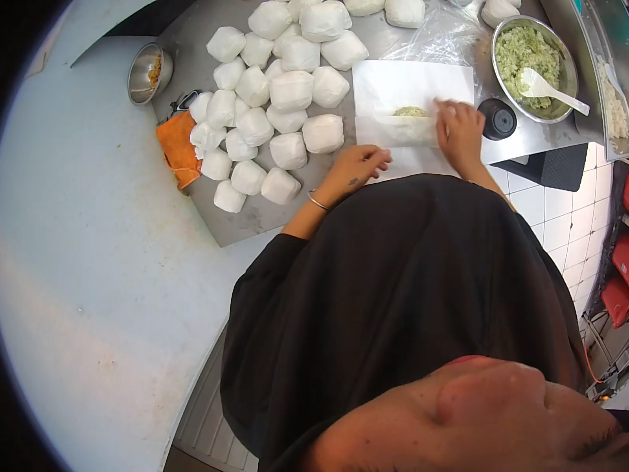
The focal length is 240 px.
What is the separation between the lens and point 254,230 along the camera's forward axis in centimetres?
64.0

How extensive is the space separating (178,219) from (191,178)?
0.387 feet

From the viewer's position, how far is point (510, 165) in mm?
749

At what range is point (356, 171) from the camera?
367 millimetres

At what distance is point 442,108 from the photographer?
1.117 ft

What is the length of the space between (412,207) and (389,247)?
53 millimetres

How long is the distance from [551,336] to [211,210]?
754mm

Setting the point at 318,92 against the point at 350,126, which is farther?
the point at 350,126

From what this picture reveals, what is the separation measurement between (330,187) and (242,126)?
0.23 metres

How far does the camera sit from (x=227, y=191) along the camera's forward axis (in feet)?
1.86

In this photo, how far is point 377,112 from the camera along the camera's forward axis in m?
0.42

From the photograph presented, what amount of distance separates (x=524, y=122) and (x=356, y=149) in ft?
1.33

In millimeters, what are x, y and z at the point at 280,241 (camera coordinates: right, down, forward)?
(-56, 9, 400)

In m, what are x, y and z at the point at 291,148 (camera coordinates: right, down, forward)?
(-0.052, -0.178, 0.472)

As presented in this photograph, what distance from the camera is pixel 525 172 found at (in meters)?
0.72

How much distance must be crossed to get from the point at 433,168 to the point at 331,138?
0.23 meters

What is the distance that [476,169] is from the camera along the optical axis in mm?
341

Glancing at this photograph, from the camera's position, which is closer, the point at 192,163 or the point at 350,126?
the point at 350,126

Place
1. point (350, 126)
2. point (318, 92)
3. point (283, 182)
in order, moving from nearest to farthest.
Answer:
1. point (318, 92)
2. point (350, 126)
3. point (283, 182)

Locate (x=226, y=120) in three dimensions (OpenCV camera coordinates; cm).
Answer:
(-19.3, -23.5, 44.0)

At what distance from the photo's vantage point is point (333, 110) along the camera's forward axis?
45.3cm

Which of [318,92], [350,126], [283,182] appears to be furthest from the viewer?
[283,182]
